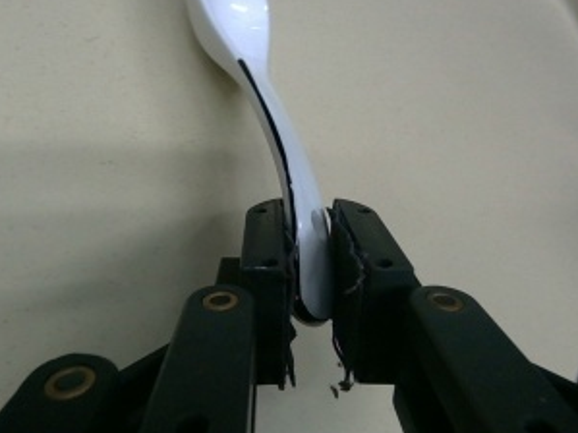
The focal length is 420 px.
Input: Roughly how far is the spot at pixel column 341, row 205 from the white spoon @ column 271, row 136 in the actual scene in m? Answer in a sentence.
Output: The Euclidean distance from the spot at pixel column 341, row 205 to the white spoon @ column 271, row 136 measures 0.024 m.
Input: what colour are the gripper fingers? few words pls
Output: black
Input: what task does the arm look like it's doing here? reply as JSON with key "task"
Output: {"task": "gripping or positioning to grip a utensil by its handle"}
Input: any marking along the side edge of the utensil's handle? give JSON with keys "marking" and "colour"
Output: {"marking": "stripe along the edge", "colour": "black"}
Input: What's the distance to the white spoon @ column 271, row 136 from the camera position in m? Answer in a sentence.
Output: By my estimate, the white spoon @ column 271, row 136 is 0.102 m from the camera.
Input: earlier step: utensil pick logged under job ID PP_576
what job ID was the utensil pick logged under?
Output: PP_576
